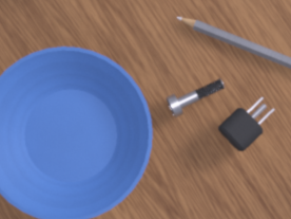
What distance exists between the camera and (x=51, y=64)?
376 mm

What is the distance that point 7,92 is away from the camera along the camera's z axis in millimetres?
375

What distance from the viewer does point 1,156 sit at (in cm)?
37.2

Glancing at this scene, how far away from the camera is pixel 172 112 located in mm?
374

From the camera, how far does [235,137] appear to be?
1.144ft

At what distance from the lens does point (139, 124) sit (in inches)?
14.35
